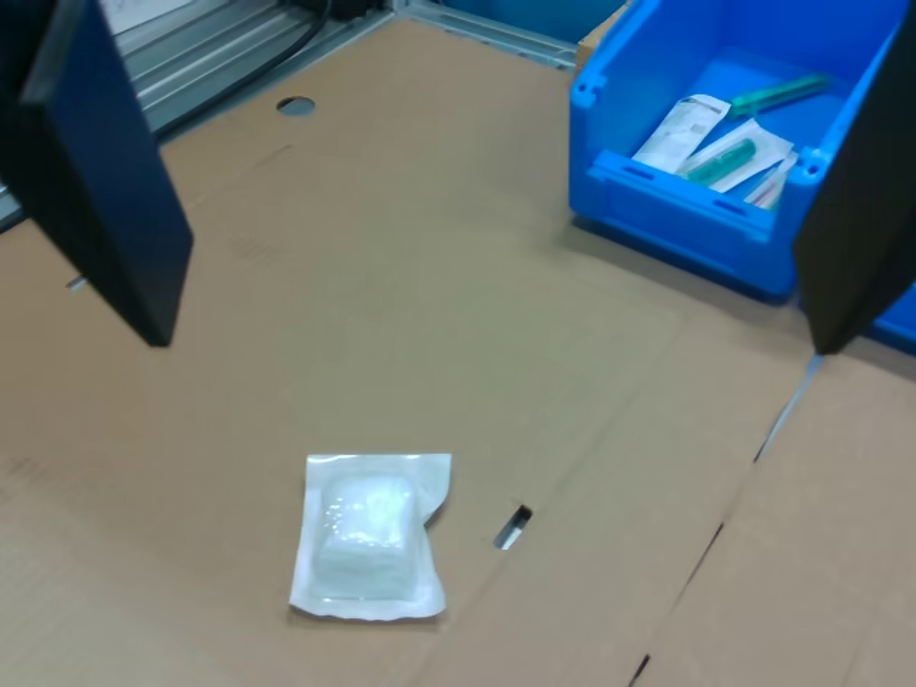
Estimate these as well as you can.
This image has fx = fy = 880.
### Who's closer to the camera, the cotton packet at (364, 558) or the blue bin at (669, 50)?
The cotton packet.

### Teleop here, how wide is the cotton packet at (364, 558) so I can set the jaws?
6.0 centimetres.

